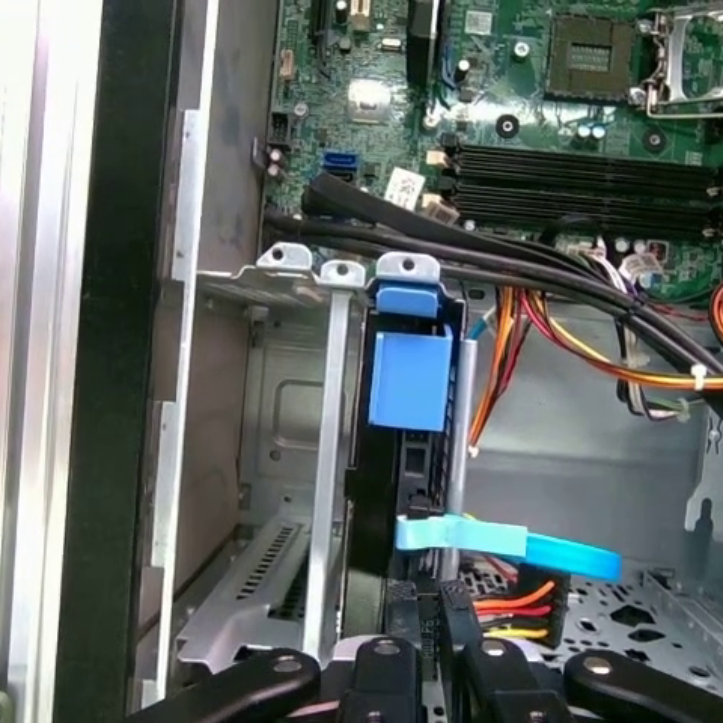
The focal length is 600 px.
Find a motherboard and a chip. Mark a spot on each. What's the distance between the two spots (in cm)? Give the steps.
Motherboard: pixel (485, 113), depth ≈ 30.2 cm
Chip: pixel (592, 51), depth ≈ 30.0 cm
Offset in the image plane ≈ 6.2 cm
Depth offset = 30.2 - 30.0 = 0.2 cm
Total distance = sqrt(offset in the image plane^2 + depth offset^2) = sqrt(6.2^2 + 0.2^2) = 6.2 cm
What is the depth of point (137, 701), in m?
0.159
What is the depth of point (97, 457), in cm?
15.1
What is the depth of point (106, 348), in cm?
15.0
